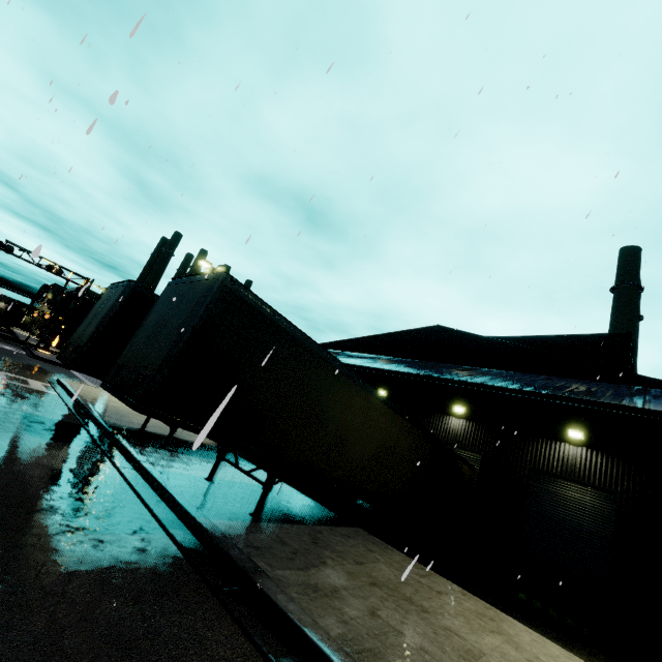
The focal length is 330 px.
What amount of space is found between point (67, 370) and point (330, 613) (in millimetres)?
31041

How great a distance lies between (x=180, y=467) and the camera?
9.16 metres

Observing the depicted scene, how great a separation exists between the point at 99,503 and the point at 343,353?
58.4ft

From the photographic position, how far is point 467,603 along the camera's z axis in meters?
6.67

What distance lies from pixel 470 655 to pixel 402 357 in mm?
17108

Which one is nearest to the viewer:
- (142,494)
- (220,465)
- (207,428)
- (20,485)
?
(207,428)

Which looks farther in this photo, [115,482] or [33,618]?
[115,482]

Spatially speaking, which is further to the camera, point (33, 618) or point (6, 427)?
point (6, 427)

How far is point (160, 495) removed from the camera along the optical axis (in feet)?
22.9

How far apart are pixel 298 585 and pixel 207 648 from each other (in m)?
1.70

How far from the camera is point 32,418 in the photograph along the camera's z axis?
9758mm

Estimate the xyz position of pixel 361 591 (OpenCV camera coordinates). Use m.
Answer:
(0.51, 4.35, 5.53)

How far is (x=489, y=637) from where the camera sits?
551cm

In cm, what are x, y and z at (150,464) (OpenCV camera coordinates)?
(-451, 334, 827)

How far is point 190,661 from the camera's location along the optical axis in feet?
10.8

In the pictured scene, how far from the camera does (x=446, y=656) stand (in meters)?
4.48

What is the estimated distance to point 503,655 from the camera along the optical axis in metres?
5.08

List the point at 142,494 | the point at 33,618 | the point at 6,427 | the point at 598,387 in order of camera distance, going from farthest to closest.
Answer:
the point at 598,387
the point at 6,427
the point at 142,494
the point at 33,618

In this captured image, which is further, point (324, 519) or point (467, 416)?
point (467, 416)

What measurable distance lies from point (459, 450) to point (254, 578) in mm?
14807

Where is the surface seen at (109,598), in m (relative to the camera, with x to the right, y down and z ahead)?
(-2.50, 3.02, 3.73)

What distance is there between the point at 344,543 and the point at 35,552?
579 cm

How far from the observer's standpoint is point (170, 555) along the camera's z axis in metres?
5.05
